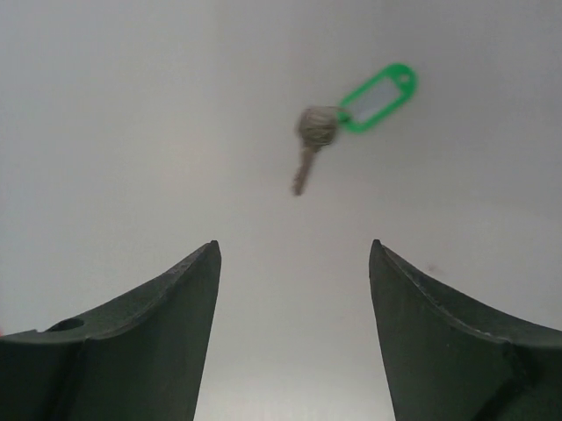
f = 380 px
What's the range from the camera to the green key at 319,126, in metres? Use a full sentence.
Seen from the camera, the green key at 319,126 lies at a depth of 0.226 metres.
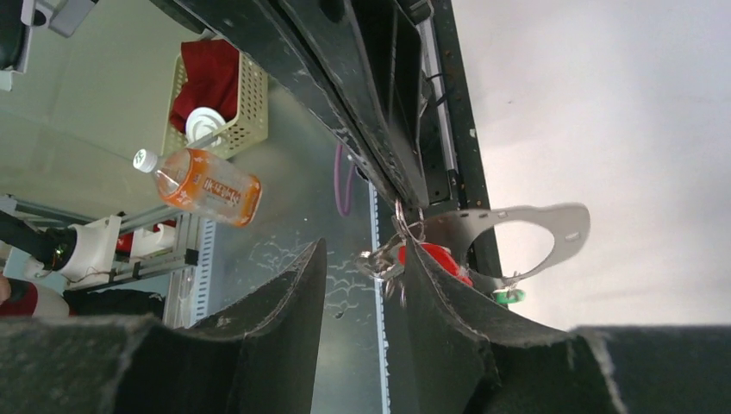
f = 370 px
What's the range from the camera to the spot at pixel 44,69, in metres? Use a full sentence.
Seen from the camera, the spot at pixel 44,69 lies at a depth of 1.079 metres.
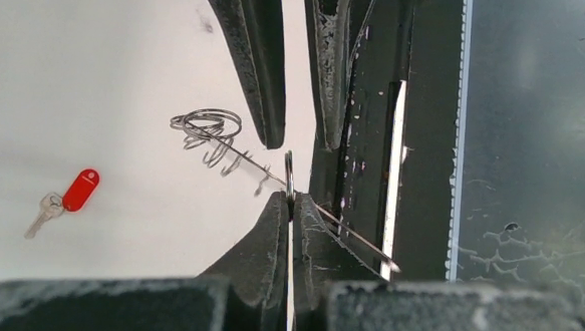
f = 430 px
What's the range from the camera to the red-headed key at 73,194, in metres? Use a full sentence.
Seen from the camera, the red-headed key at 73,194 lies at a depth of 0.451 metres.
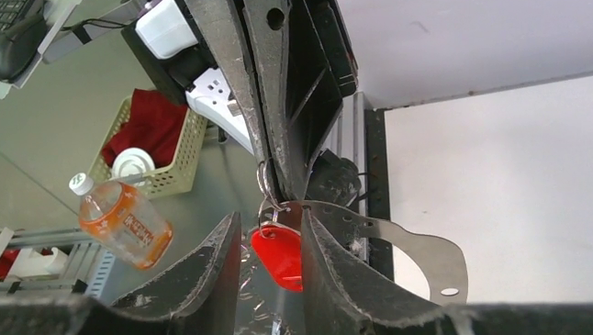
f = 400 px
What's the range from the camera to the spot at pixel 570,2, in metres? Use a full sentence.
Seen from the camera, the spot at pixel 570,2 lies at a depth of 0.633 metres.
